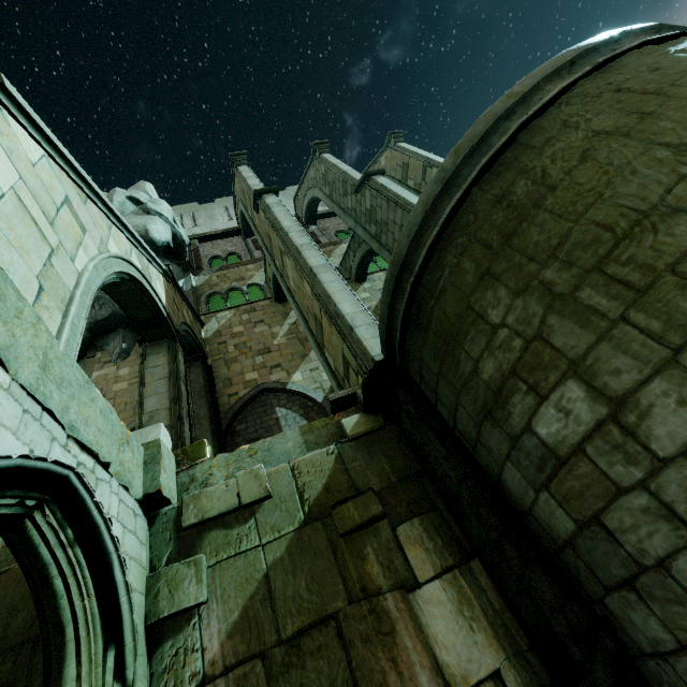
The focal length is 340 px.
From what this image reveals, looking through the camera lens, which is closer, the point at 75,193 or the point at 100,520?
the point at 100,520

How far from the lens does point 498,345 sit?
3170 millimetres

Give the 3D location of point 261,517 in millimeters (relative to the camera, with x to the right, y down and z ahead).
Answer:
(-1007, 2138, 4211)

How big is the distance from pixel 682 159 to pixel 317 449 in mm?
4771

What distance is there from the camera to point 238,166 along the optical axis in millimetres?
16484

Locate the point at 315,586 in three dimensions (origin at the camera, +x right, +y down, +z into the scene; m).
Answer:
(-0.30, 2.59, 3.66)

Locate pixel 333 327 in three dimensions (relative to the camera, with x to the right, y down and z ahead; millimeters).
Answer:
(-217, -331, 7309)

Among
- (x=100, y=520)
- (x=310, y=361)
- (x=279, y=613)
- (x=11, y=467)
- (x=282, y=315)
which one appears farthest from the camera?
(x=282, y=315)

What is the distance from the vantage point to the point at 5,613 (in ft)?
11.8

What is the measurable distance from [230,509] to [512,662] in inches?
128

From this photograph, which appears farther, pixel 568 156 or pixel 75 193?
pixel 75 193

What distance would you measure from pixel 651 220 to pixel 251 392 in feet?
38.9

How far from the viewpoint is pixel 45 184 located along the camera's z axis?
409 cm

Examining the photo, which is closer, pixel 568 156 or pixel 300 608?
pixel 568 156

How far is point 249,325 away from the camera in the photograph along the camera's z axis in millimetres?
15586

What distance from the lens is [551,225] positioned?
9.41ft

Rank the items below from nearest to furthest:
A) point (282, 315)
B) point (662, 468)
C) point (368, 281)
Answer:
1. point (662, 468)
2. point (282, 315)
3. point (368, 281)

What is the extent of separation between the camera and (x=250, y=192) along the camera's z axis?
14.1m

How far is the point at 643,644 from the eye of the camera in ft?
8.11

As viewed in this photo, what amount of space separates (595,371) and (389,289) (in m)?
2.49

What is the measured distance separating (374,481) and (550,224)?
350 centimetres

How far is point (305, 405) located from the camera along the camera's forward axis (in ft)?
39.9

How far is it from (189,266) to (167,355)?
452 inches
